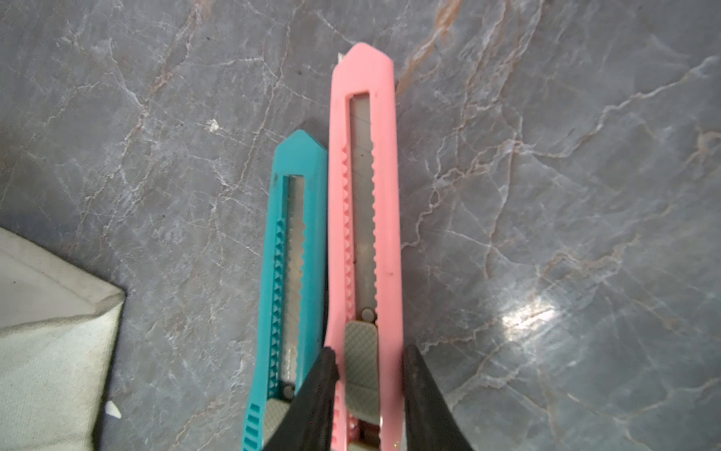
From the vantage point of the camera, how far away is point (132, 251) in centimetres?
13.5

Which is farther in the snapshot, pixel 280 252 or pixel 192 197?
pixel 192 197

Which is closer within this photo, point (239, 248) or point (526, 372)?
point (526, 372)

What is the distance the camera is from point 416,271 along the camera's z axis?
0.10m

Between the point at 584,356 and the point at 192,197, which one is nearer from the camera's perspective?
the point at 584,356

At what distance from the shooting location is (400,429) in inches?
3.37

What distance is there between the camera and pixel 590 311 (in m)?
0.09

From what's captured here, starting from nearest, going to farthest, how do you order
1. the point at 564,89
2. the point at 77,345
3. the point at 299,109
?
the point at 564,89 → the point at 299,109 → the point at 77,345

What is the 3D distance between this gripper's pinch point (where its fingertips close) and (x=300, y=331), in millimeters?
27

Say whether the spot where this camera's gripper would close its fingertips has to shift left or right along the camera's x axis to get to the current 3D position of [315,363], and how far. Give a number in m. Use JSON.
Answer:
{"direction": "left", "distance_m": 0.017}

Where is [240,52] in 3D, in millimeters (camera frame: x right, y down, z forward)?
(-56, -70, 113)

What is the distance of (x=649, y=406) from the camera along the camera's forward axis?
84 millimetres

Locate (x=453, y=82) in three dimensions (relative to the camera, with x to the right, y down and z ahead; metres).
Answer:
(0.032, -0.047, 0.093)

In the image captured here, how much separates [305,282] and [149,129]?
0.11 metres

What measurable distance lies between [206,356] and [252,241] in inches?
2.45

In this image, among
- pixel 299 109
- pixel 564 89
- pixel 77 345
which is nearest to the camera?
pixel 564 89

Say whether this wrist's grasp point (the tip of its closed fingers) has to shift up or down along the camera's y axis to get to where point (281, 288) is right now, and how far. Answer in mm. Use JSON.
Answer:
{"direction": "up", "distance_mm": 25}

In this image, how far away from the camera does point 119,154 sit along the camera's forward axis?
0.13 meters

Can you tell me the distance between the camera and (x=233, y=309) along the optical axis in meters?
0.12

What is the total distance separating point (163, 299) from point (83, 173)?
8.2 cm

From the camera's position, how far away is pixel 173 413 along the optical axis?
13.5 centimetres

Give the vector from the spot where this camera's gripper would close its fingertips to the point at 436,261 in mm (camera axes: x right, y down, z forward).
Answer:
(27, -36, 3)

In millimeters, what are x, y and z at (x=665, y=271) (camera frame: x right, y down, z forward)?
(97, 16, 81)

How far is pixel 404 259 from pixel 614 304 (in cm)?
7.1

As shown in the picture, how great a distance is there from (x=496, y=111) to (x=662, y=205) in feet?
0.19

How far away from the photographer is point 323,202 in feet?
0.32

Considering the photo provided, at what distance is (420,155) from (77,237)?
194 millimetres
